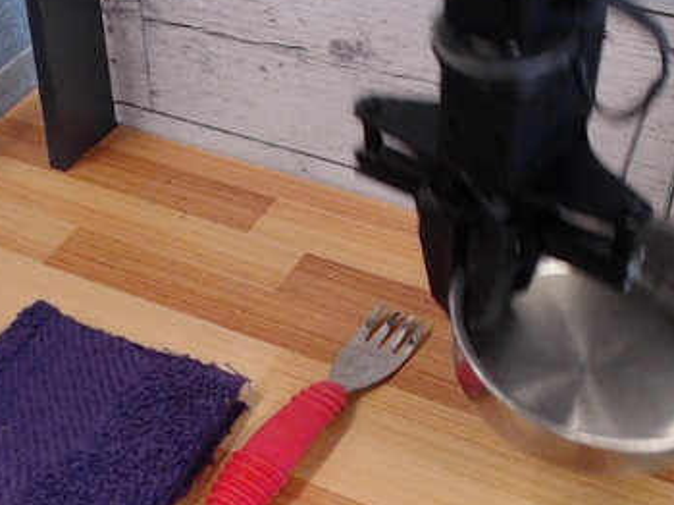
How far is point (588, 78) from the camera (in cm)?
35.7
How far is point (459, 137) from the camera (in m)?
0.352
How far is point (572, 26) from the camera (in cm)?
32.7
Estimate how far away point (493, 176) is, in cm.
35.4
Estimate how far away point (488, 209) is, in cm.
37.4
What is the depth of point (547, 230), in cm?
36.5
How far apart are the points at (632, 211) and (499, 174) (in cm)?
4.0
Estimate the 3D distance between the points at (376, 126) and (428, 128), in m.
0.017
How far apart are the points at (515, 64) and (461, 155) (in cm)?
4.4
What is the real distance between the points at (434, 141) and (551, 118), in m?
0.039
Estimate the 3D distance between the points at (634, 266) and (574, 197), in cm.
3.0
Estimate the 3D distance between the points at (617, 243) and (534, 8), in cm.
8.0
